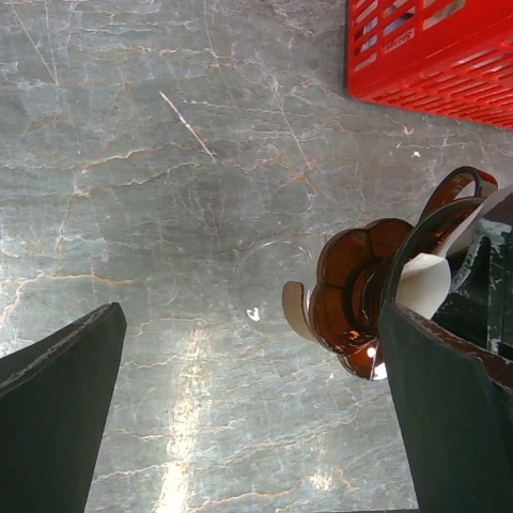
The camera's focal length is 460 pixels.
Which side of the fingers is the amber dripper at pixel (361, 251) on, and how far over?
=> 6.2 centimeters to the right.
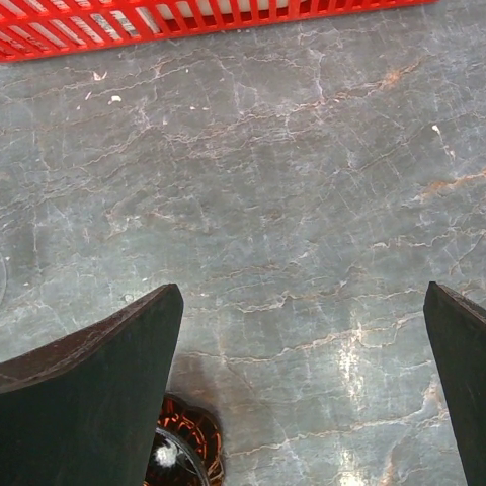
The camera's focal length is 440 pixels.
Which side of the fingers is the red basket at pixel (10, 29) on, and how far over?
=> 20.8 centimeters to the left.
